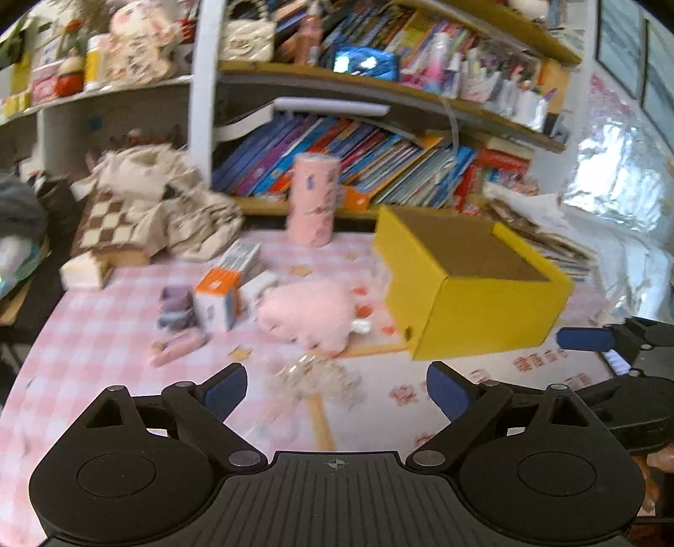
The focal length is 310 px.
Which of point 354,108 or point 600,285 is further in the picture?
point 600,285

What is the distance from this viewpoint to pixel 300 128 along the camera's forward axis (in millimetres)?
603

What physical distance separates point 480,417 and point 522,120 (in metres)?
0.819

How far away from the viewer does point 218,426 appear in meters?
0.071

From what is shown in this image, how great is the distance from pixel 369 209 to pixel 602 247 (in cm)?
119.5

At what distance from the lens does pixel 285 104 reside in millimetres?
487

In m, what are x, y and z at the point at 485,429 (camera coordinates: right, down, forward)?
(0.037, 0.035, 0.068)

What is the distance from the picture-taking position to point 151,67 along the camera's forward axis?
1.253 feet

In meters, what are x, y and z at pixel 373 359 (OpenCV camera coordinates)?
(0.041, 0.080, 0.362)

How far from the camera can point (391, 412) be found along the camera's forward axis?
0.989 feet

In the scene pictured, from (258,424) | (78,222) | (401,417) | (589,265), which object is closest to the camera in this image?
(258,424)

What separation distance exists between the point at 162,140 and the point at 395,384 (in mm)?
765

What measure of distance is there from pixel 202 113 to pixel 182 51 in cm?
18.7

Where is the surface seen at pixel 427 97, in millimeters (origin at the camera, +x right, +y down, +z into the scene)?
(188, -408, 555)

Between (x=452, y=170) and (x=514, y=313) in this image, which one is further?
(x=452, y=170)

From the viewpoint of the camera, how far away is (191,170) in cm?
48.8

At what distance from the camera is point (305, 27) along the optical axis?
436 millimetres

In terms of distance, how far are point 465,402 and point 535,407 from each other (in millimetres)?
28

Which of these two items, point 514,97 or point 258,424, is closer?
point 258,424

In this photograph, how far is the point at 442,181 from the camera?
0.754 m

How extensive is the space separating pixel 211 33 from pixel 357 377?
590mm

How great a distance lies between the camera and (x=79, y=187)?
432mm

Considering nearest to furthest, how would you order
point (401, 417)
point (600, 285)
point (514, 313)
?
point (401, 417)
point (514, 313)
point (600, 285)
